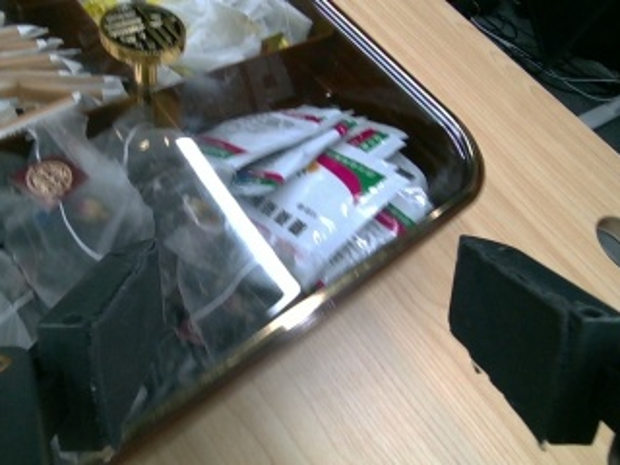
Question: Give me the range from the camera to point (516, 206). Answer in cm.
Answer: about 30.2 cm

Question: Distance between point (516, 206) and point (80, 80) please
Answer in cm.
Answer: about 27.7 cm

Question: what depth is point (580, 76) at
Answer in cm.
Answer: about 168.1 cm

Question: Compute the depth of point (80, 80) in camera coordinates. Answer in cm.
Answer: about 17.5 cm

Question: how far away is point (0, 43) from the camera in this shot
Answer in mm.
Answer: about 193 mm

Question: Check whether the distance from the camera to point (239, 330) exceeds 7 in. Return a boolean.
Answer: false

